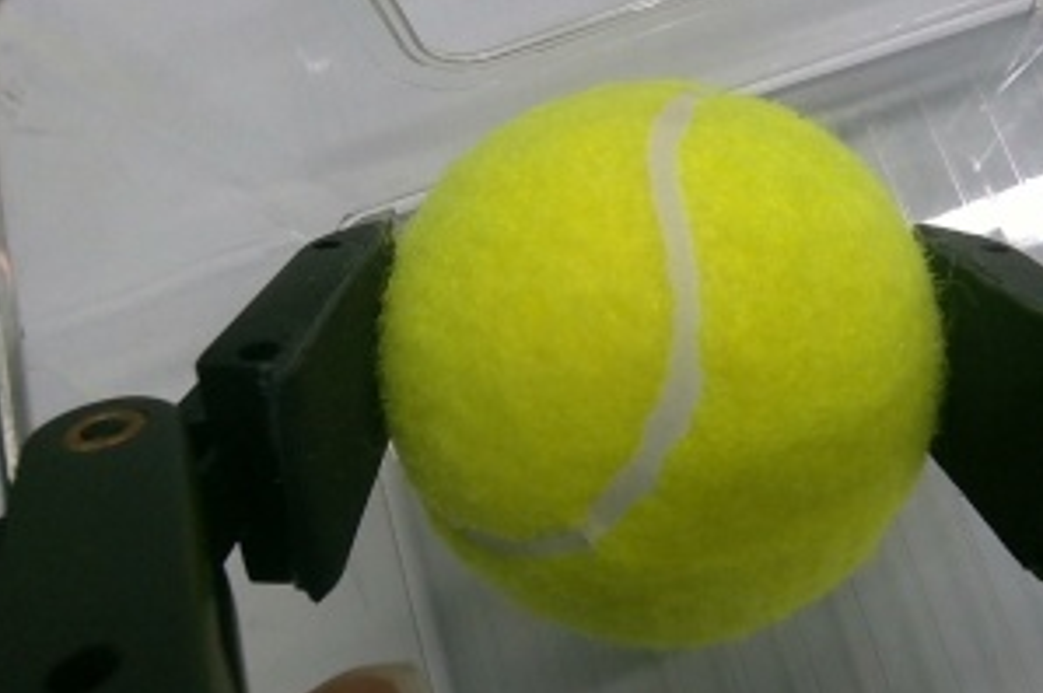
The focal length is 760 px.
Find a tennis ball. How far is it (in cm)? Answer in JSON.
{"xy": [659, 334], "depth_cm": 7.7}
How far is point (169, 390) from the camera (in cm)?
14.0
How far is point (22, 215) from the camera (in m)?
0.152
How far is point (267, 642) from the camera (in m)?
0.125
